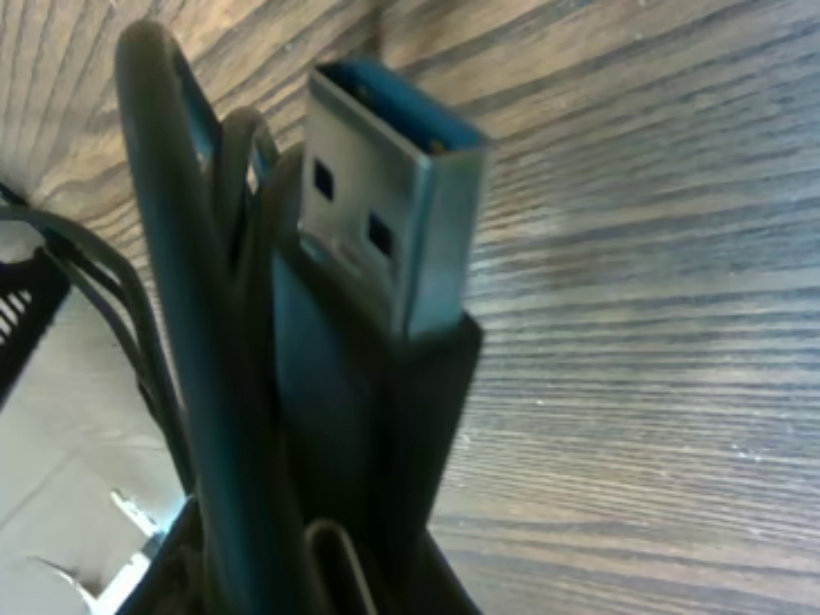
- the silver-tipped USB plug located at (395, 156) vert. offset from the gripper axis, wrist cam (cm; positive means down): -4.8
- L/R offset from the jaws to the silver-tipped USB plug located at (395, 156) (cm; positive means right): 0.7
